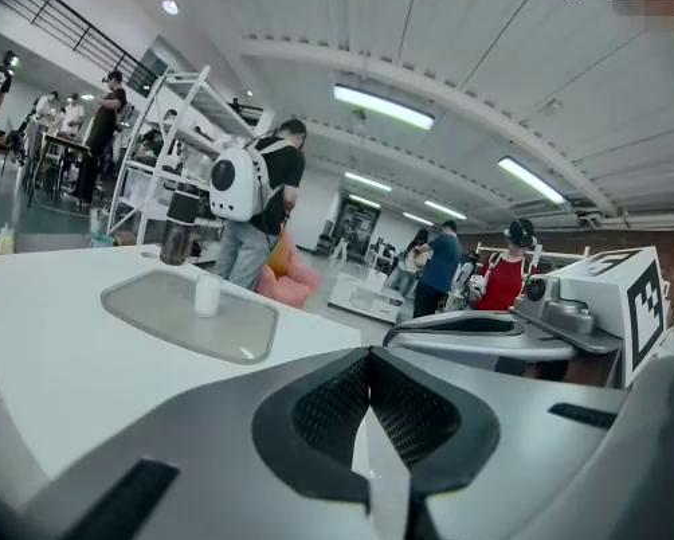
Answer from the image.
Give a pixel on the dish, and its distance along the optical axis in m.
x=236, y=329, 0.42 m
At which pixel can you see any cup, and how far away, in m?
x=207, y=294, 0.41 m
